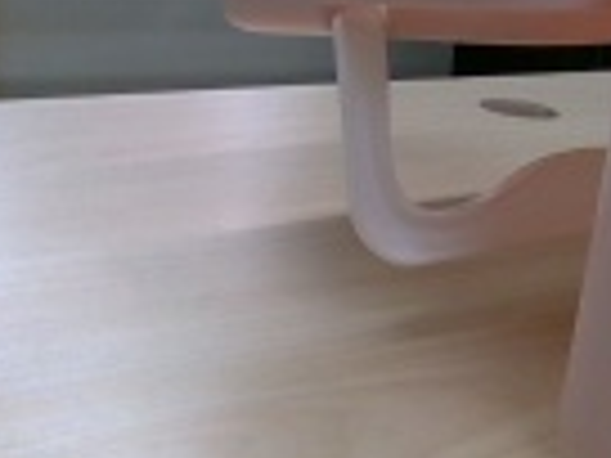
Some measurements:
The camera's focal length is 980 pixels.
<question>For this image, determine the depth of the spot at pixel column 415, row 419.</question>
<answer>Approx. 26.9 cm</answer>
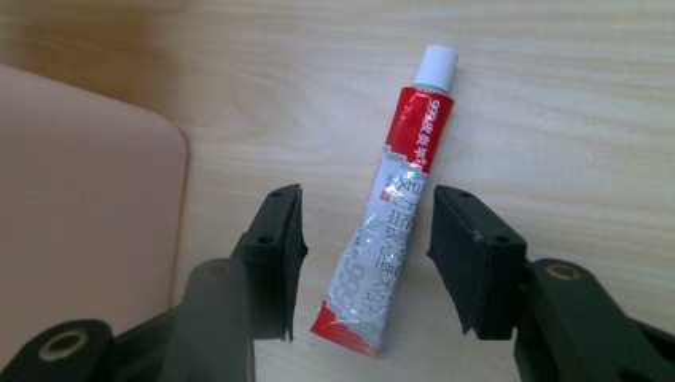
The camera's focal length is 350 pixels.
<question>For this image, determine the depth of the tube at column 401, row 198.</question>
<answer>Approx. 13.2 cm</answer>
